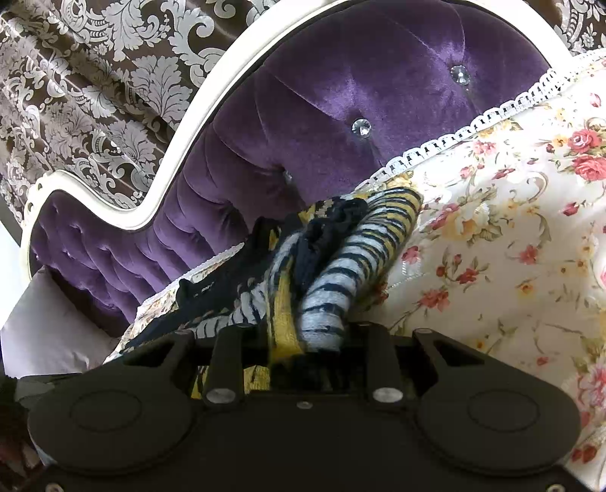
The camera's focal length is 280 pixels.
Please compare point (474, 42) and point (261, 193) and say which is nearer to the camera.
point (474, 42)
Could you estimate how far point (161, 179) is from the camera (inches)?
16.4 inches
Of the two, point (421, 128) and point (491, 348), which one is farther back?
point (421, 128)
